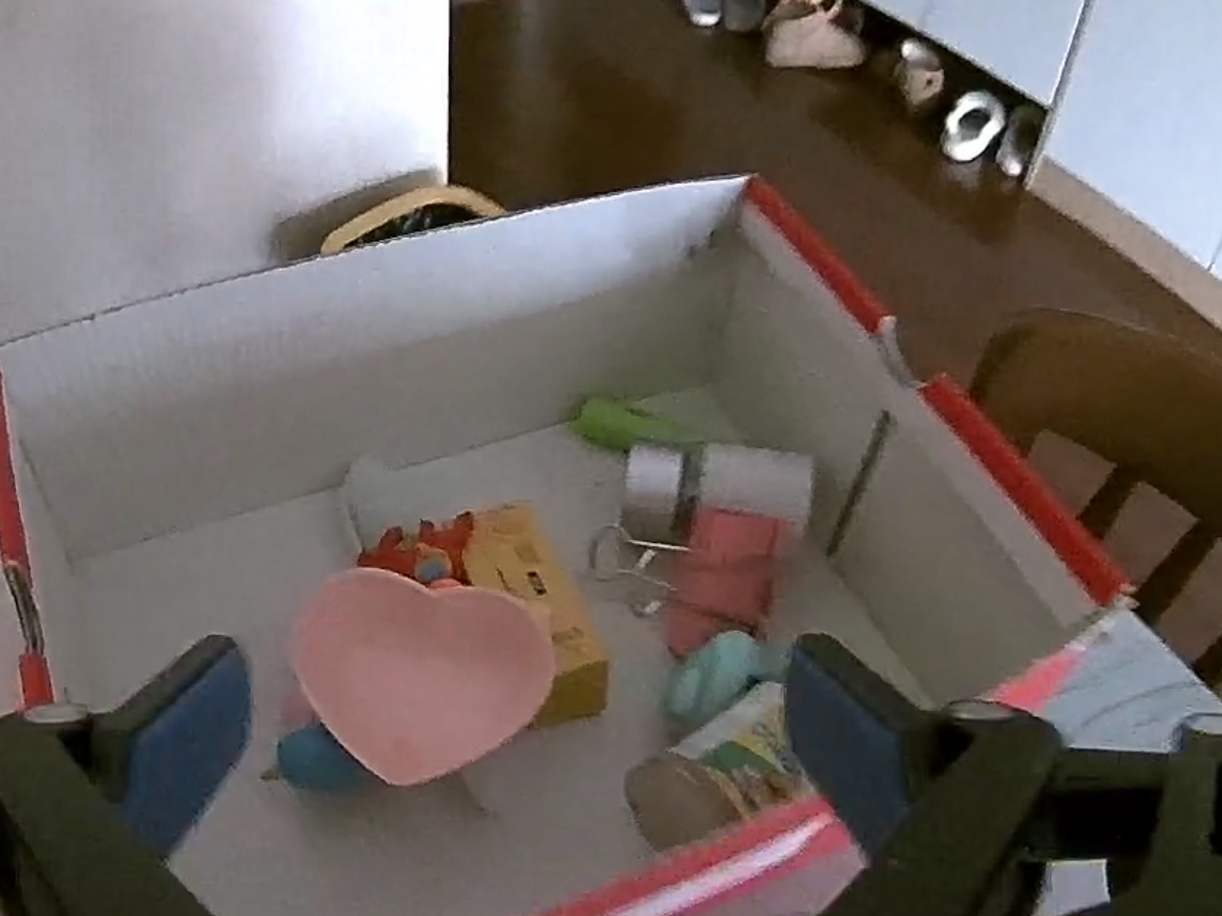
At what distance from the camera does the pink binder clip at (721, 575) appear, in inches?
14.1 inches
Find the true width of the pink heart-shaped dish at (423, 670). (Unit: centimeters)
7.3 centimeters
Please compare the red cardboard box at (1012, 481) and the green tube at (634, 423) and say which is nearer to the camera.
the red cardboard box
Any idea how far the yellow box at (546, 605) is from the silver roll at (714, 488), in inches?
2.9 inches
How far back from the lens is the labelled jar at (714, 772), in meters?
0.295 meters
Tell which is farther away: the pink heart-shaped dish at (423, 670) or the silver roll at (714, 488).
the silver roll
